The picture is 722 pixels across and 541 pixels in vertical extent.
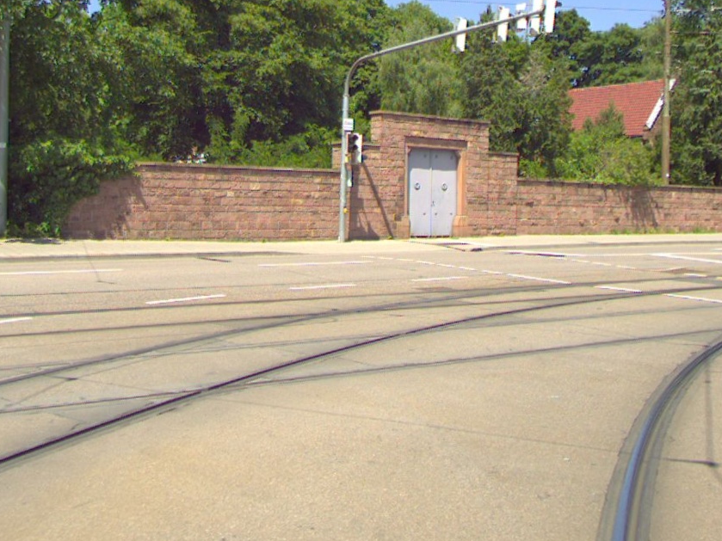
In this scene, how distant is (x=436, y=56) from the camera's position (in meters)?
74.5

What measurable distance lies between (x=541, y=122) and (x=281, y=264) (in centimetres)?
4288

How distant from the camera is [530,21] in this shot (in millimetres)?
20173

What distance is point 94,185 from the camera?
21.2 metres

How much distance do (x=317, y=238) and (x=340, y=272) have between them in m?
9.10

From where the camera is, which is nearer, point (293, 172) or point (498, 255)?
point (498, 255)

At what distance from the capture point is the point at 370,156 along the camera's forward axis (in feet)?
88.1

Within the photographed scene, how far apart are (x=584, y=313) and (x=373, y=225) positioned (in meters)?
15.5

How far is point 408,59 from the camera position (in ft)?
207

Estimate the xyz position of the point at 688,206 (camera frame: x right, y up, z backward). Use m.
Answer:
(13.78, 2.71, -38.28)

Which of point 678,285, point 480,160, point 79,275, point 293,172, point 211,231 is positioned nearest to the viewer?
point 79,275

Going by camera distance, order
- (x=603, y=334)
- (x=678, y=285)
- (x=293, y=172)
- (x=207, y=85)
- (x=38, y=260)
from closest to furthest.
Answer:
1. (x=603, y=334)
2. (x=678, y=285)
3. (x=38, y=260)
4. (x=293, y=172)
5. (x=207, y=85)

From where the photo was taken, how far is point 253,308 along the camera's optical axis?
11.1 meters

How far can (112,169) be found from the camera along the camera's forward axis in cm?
2132

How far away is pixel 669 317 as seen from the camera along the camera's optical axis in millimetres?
11732

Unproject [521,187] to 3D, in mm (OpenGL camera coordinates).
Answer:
(5673, 2919, -31532)

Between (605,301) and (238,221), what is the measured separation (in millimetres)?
13045

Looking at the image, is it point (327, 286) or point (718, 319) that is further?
point (327, 286)

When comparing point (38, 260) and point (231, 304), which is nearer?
point (231, 304)

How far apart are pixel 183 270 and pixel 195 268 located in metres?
0.35

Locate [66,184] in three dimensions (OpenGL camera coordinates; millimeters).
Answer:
(-7396, 2050, -20461)

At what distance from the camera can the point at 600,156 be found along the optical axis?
1402 inches

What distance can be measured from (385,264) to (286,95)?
14957 mm
